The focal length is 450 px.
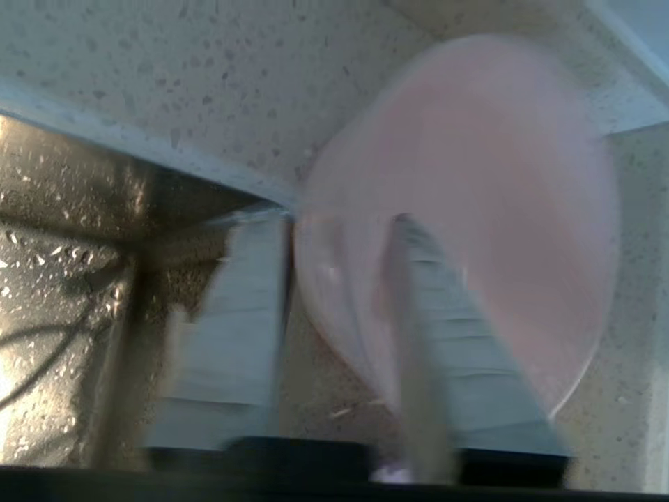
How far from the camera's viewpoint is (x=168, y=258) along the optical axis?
294mm

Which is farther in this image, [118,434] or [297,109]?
[118,434]

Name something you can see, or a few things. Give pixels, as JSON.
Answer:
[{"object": "small pale pink round bowl", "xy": [470, 208]}]

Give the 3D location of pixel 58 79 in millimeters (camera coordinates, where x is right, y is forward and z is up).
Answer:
(-79, 120, 49)

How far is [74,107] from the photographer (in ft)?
0.403

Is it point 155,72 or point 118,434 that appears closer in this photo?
point 155,72

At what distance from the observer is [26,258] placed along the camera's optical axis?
291 millimetres

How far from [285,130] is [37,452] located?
0.290 metres

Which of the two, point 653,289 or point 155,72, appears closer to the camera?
point 155,72

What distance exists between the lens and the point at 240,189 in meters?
0.155

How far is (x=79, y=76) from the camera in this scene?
12.3 centimetres

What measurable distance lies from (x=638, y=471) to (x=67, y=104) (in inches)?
11.68

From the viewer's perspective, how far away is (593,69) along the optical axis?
0.220m

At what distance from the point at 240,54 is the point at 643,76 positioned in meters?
0.195

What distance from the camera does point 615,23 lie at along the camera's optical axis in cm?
20.6

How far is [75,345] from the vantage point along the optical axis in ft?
1.003

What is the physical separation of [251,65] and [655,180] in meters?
0.219

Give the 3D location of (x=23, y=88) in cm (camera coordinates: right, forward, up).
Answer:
(-8.6, 11.5, 4.5)
